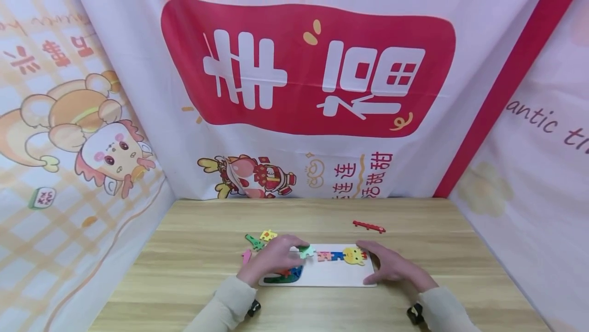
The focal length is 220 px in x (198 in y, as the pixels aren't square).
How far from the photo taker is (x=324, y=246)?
0.643 metres

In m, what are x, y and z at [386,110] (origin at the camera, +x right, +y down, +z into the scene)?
(0.231, -0.160, 0.582)

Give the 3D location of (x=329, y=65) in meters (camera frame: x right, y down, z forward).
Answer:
(0.070, -0.255, 0.509)

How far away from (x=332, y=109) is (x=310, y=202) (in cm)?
39.2

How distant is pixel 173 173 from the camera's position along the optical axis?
0.748 meters

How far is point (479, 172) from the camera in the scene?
0.678 m

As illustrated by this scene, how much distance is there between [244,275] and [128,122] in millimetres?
534

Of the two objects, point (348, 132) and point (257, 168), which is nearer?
point (348, 132)

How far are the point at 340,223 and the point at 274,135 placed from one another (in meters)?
0.382

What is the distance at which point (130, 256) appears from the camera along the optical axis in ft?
2.065

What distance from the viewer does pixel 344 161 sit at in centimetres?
69.8

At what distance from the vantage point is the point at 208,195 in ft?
2.758

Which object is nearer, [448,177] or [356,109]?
[356,109]

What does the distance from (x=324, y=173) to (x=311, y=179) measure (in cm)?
5.3

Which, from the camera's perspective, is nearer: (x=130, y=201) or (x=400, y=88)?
(x=400, y=88)

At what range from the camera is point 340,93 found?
0.545 metres

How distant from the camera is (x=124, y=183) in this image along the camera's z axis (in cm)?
55.9

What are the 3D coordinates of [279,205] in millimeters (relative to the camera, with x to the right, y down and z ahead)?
(-69, 162, 804)

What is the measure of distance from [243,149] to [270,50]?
0.333 m

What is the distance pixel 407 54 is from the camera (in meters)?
0.491

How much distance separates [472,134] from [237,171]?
73.4 centimetres
